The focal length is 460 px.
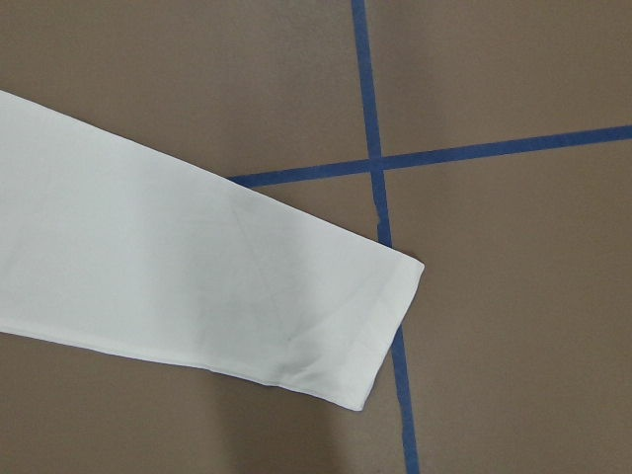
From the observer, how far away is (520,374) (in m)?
0.343

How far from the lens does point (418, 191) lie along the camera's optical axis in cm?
34.7

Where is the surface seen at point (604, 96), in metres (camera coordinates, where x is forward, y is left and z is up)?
(0.337, -0.213, 0.103)

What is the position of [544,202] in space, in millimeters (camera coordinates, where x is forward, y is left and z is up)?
(341, -170, 24)

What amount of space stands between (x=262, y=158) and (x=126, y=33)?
0.148 m

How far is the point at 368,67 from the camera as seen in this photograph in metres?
0.349

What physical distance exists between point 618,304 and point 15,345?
18.54 inches

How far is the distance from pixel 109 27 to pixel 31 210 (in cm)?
16.0

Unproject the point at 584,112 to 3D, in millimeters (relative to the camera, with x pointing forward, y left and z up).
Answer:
(338, -198, 92)

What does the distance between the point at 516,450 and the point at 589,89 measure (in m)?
0.275

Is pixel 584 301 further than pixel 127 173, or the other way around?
pixel 127 173

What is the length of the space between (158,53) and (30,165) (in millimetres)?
138

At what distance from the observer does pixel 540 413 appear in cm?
34.1

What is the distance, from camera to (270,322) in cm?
35.5

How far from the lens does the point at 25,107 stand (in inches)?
14.53

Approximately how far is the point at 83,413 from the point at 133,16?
320 millimetres

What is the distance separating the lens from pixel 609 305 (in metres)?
0.337

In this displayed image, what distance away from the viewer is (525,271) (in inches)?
13.45

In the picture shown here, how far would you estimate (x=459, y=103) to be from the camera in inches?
13.56
